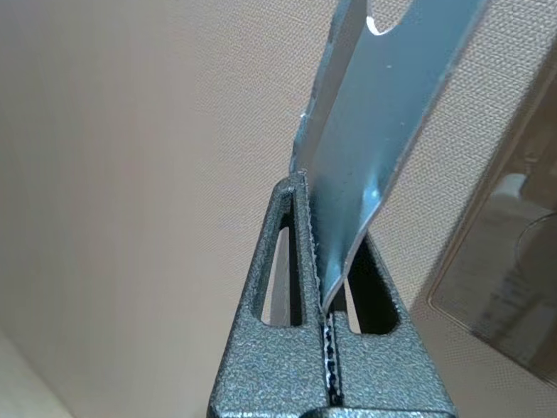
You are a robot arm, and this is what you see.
> What's the distance to pixel (169, 36) from the camera position, in cm? Tell me briefly.
Maybe 24.6 cm.
> Which of pixel (155, 23) and pixel (462, 114) is at the front, depth-wise? Tell me briefly.
Pixel (462, 114) is closer.
> How far away from the viewer does pixel (206, 356) sit, in cm? Tell me briefly.
Looks like 38.9 cm.
> Pixel (38, 283) — depth, in cm? Tell me briefly.
Close to 65.8 cm.
> What is the distance between pixel (555, 374) and pixel (206, 356), measured point to point, in cm? Tell me briefly.
It's about 28.2 cm.
> how far away is pixel (555, 374) from the camera in this shot
(Unit: cm) Tell me briefly.
It's 16.8 cm away.
